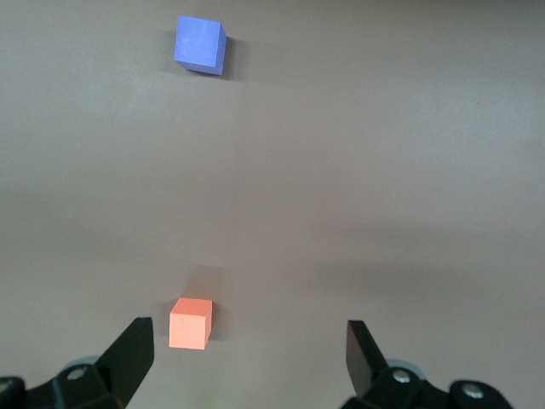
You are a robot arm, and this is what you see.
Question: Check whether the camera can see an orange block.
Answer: yes

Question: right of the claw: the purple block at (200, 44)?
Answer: no

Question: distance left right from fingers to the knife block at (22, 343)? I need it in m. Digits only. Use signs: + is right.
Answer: not in view

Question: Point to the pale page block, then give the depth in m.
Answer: no pale page block in this image

